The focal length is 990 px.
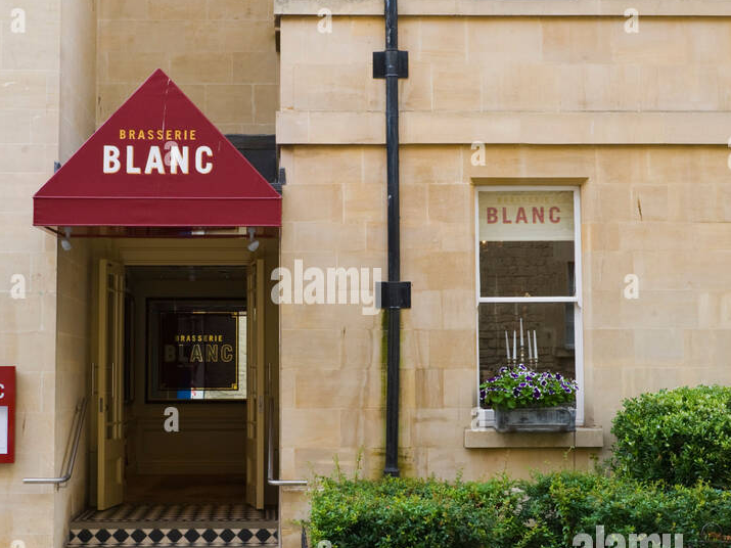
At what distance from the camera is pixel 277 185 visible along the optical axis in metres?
9.75

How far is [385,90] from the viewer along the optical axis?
9.91 meters

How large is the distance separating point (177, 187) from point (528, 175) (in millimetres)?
3497

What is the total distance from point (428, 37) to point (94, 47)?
399cm

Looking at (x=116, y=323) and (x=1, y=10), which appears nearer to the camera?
(x=1, y=10)

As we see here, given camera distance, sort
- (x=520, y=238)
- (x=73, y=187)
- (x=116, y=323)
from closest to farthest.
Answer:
(x=73, y=187) → (x=520, y=238) → (x=116, y=323)

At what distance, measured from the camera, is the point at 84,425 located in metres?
10.8

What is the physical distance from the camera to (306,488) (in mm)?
9429

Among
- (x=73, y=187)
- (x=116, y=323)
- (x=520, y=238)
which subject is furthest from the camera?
(x=116, y=323)

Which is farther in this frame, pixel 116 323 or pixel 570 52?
pixel 116 323

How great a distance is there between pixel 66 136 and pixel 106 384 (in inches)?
128

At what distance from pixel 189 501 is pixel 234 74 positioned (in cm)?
515

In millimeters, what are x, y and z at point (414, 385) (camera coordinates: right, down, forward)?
(475, 1092, 9626)

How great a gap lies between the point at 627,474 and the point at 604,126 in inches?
136

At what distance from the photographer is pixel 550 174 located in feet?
32.8

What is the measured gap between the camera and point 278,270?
9.81 meters

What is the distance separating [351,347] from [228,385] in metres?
6.88

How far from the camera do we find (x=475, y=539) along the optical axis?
286 inches

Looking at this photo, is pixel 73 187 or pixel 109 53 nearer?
pixel 73 187

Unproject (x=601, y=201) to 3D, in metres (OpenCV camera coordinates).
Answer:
(2.33, -0.71, 9.99)

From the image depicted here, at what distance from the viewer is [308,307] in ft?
31.6

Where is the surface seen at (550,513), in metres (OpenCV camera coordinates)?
(1.46, 1.89, 7.77)

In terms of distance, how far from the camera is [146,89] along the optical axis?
348 inches
